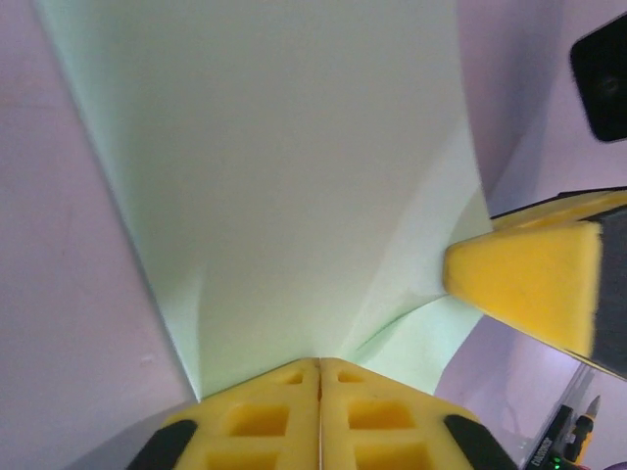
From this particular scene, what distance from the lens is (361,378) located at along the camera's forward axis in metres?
0.079

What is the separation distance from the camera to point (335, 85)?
0.086m

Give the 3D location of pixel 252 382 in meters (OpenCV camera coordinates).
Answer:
(-0.013, 0.030, 0.078)

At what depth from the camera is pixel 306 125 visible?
0.082 metres

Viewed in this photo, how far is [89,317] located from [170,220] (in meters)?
0.019

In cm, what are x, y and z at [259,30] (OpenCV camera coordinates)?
(-1.0, -3.7, 7.0)

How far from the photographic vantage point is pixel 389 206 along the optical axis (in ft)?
0.351

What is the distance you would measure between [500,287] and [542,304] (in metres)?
0.011

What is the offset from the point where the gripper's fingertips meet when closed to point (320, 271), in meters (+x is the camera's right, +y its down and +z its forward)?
(0.000, -0.026, -0.001)

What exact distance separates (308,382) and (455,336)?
0.095 m

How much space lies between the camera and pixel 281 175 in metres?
0.079

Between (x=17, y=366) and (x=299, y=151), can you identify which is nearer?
(x=17, y=366)

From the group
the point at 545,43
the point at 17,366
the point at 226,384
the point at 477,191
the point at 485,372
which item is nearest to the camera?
the point at 17,366

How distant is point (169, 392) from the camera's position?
7.2 centimetres

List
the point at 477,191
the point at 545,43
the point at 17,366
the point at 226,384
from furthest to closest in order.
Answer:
the point at 545,43 > the point at 477,191 > the point at 226,384 > the point at 17,366

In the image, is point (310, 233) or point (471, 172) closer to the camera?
point (310, 233)

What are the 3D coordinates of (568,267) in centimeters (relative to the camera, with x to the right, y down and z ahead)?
(6.4, 0.8, 9.6)

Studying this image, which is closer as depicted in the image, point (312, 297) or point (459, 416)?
point (459, 416)

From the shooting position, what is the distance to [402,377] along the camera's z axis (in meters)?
0.129

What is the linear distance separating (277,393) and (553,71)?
204mm

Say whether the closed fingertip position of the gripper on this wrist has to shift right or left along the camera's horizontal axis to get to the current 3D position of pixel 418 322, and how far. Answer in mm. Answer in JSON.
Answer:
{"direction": "right", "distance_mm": 34}

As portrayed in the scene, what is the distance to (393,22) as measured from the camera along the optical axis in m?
0.096

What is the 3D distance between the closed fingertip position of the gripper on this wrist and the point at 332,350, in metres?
0.010

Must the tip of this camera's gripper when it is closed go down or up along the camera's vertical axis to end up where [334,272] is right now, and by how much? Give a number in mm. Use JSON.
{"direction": "up", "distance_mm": 25}

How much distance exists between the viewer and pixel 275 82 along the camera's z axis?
2.94 inches

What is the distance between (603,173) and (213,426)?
1.278 feet
